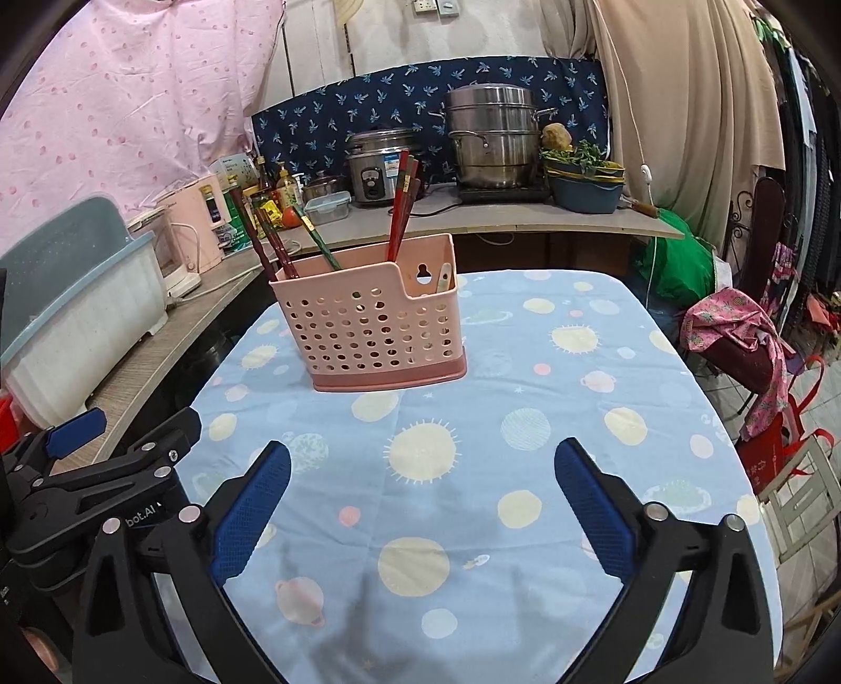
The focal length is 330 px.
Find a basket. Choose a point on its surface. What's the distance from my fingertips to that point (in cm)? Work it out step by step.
Where the fingertips would meet: pixel (425, 443), depth ≈ 12.9 cm
Basket: pixel (369, 326), depth ≈ 31.9 cm
Forward = object depth - fingertip depth = 31.9 - 12.9 = 19.0 cm
Right of the fingertips ≈ -5.4 cm
Down from the fingertips ≈ -6.3 cm
Distance = sqrt(forward^2 + right^2 + down^2) = sqrt(19.0^2 + (-5.4)^2 + (-6.3)^2) = 20.7 cm
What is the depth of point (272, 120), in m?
1.004
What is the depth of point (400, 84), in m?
0.910
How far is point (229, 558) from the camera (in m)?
0.055
